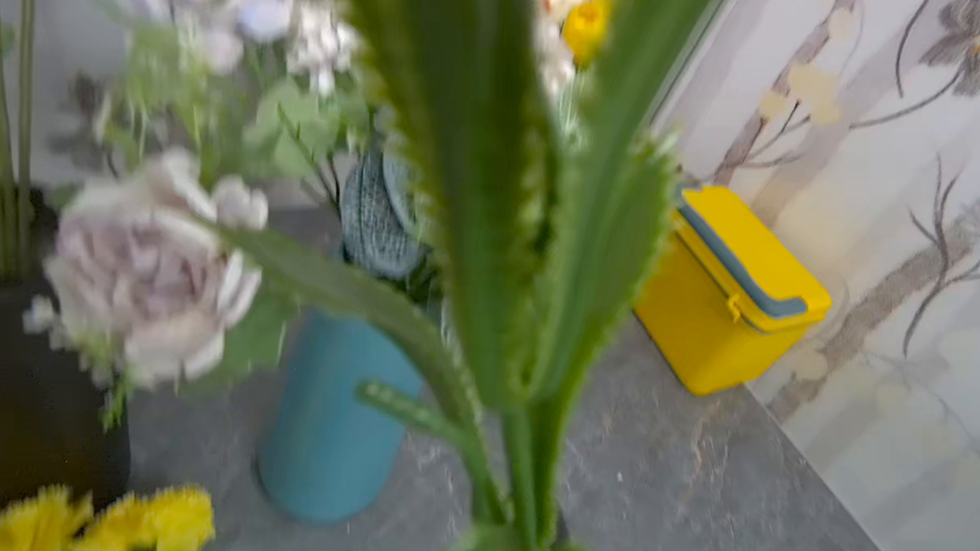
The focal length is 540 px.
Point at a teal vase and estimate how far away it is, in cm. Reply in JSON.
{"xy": [331, 447], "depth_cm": 34.4}
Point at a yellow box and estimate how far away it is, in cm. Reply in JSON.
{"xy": [730, 301], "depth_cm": 60.0}
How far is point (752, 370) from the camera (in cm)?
68.2
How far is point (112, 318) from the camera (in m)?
0.162
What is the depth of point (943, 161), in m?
0.607
